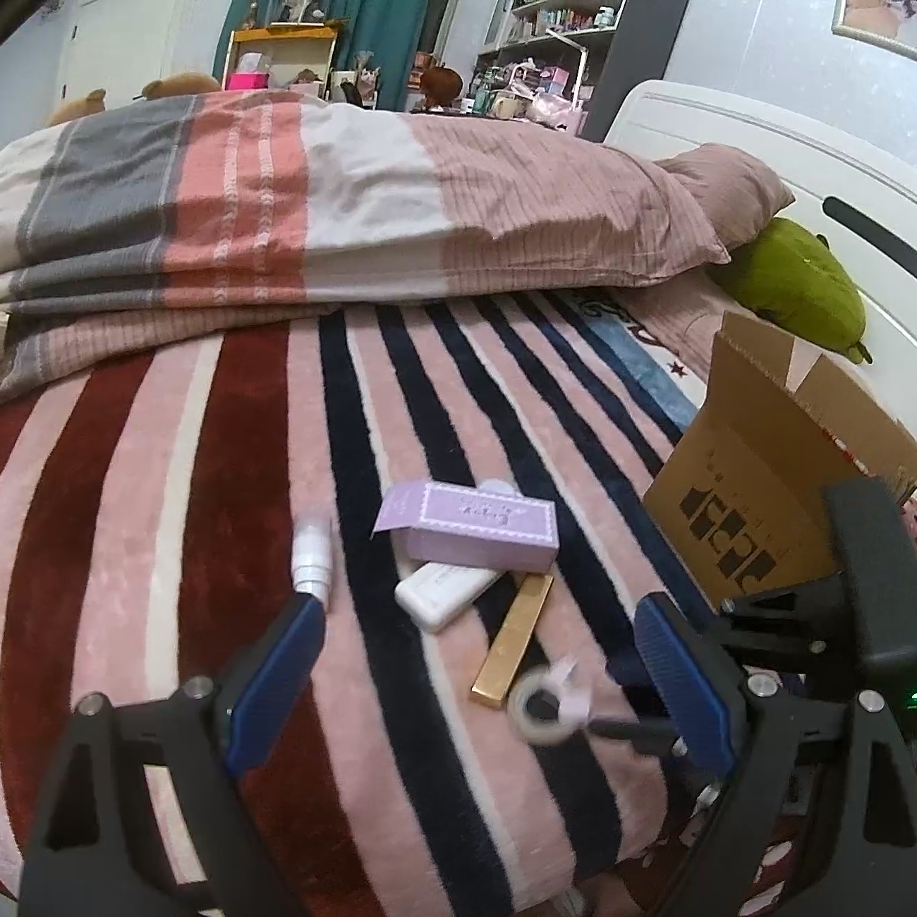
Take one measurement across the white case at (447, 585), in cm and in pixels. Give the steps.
True span ≈ 3.5 cm
Endpoints: (427, 563), (467, 607)
Span in pixels = sqrt((467 - 427)^2 + (607 - 563)^2) = 59 px
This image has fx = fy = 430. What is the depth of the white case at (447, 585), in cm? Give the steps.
Depth = focal length * true span / span in pixels = 430 * 3.5 / 59 = 25.5 cm
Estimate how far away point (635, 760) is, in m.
0.200
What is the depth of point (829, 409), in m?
0.292
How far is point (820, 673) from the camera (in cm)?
14.1
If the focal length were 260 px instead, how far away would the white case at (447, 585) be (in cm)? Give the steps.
Depth = focal length * true span / span in pixels = 260 * 3.5 / 59 = 15.4 cm
